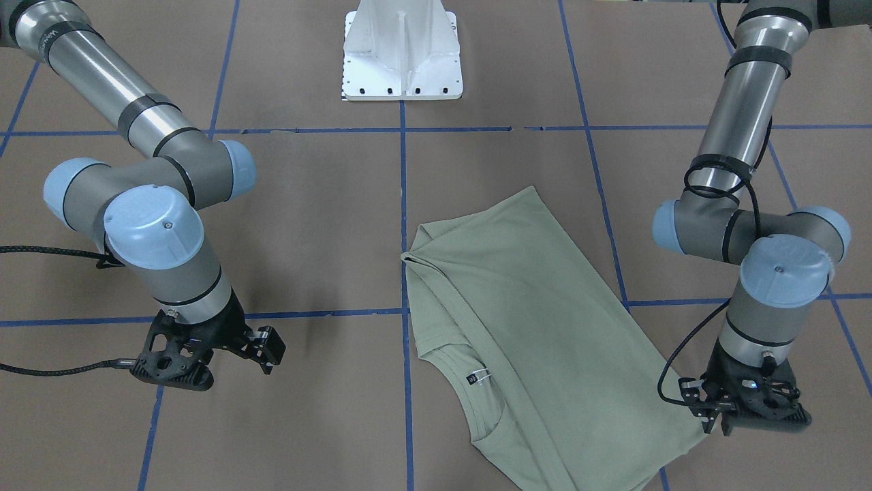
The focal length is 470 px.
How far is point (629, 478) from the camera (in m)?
0.72
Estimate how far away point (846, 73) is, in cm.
113.3
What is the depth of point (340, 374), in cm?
78.3
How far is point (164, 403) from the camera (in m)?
0.75
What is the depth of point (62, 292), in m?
0.82
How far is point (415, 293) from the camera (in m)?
0.84
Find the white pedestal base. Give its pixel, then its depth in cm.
(394, 49), 97.6 cm
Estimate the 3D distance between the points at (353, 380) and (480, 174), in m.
0.47
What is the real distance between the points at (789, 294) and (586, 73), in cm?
74.8
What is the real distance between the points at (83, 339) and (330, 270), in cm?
42.1
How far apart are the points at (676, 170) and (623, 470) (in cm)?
61.1
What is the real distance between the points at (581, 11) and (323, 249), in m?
0.89
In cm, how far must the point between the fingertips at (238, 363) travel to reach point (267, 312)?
14.6
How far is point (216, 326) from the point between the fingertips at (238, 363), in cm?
15.9
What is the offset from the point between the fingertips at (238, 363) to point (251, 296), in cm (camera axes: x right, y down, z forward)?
-4.0, -8.2, 14.7
